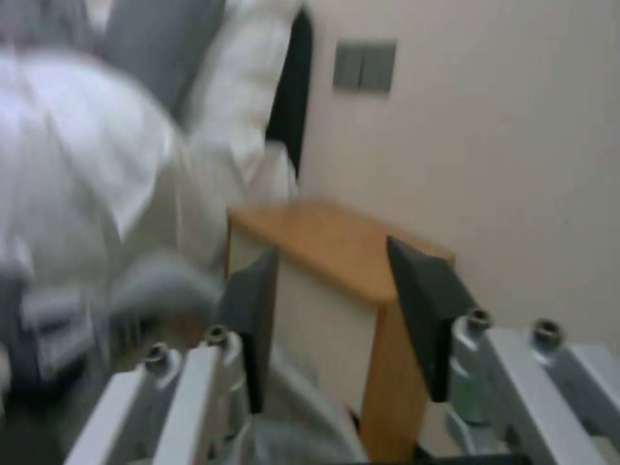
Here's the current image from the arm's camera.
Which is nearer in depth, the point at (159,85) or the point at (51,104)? The point at (51,104)
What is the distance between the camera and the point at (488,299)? Roughly 660 mm
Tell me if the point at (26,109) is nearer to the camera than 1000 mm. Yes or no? Yes
